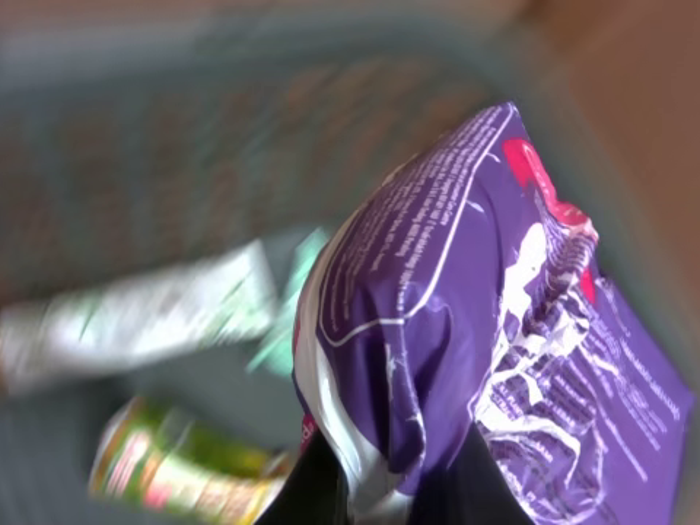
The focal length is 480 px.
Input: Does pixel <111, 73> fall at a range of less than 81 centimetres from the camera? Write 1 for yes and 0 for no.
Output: 1
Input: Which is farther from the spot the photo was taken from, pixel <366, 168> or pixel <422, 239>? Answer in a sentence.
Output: Of the pair pixel <366, 168> and pixel <422, 239>, the one farther out is pixel <366, 168>.
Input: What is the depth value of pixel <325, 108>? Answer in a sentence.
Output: Pixel <325, 108> sits 51.6 centimetres from the camera.
